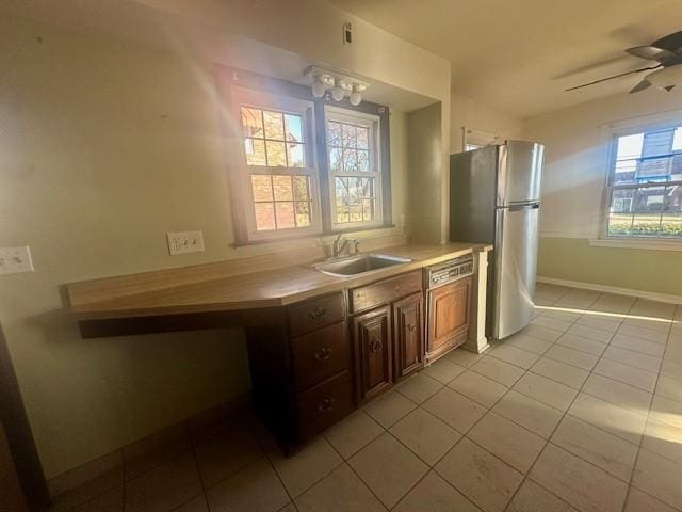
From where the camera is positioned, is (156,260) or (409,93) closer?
(156,260)

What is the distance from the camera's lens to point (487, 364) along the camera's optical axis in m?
2.18

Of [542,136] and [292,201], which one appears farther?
[542,136]

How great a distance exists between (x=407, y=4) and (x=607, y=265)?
4016 mm

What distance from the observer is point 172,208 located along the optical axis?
4.93 feet

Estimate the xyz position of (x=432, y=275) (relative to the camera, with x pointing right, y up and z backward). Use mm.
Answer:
(658, -142, -1956)

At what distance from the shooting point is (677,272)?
10.2ft

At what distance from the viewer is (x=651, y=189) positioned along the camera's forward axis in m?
3.24

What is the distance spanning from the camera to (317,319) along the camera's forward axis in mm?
1382

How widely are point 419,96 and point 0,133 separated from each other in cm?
240

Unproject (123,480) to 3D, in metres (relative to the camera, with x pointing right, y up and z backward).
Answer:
(-1.10, -1.13, -1.37)

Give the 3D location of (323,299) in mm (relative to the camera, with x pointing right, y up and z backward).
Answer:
(-91, -222, -1396)

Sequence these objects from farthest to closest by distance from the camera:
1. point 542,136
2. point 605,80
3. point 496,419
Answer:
point 542,136 > point 605,80 > point 496,419

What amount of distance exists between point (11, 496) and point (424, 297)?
2234 millimetres

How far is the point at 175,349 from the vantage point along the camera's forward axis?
1.57 metres

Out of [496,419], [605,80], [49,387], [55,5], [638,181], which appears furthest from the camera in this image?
[638,181]

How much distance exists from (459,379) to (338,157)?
6.46ft

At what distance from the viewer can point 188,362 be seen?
5.30 feet

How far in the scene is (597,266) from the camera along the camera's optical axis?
364 cm

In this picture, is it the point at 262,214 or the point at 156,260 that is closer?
the point at 156,260

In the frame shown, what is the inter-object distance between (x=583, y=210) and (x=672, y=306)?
1.42 metres

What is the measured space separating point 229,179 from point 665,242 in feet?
15.4

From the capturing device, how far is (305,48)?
1.50 metres
